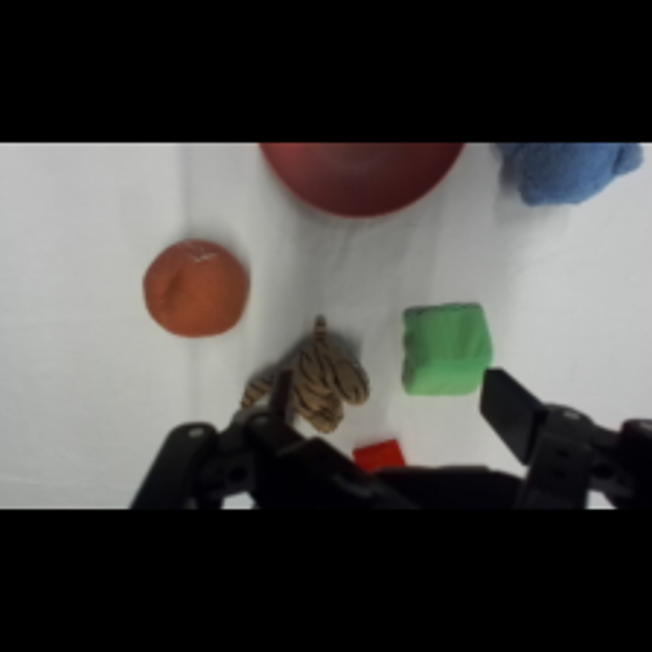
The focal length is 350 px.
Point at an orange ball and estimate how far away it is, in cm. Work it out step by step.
Pixel: (196, 286)
Endpoints: (144, 288), (248, 288)
Size in the image = 248 - 144 = 104 px
Real size ~ 9.2 cm
Distance = focal length * real size / size in the image = 350 * 9.2 / 104 = 31.0 cm
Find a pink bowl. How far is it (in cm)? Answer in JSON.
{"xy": [362, 176], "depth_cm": 33.7}
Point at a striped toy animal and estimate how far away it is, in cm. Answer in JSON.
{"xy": [309, 385], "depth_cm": 34.8}
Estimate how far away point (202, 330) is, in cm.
32.7
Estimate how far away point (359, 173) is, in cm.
33.8
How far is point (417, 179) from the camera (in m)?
0.31
